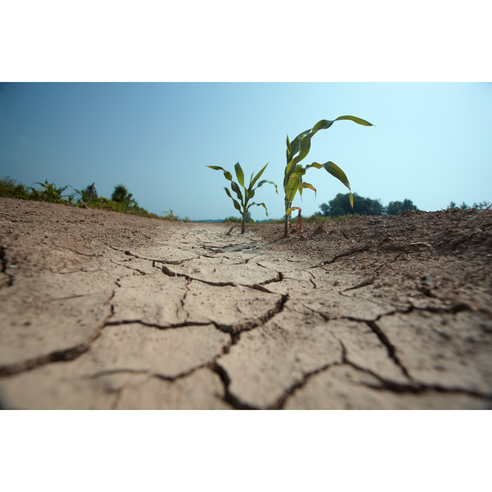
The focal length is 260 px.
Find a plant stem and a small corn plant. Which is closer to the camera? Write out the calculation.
Plant stem: pixel (286, 219), depth ≈ 107.8 cm
Small corn plant: pixel (300, 171), depth ≈ 95.0 cm
Compare the depths: 95.0 < 107.8
Closer to the camera: small corn plant
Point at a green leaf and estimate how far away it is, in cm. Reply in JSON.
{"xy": [336, 174], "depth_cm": 85.5}
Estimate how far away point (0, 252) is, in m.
0.54
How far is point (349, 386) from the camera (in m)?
0.36
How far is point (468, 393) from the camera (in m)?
0.34
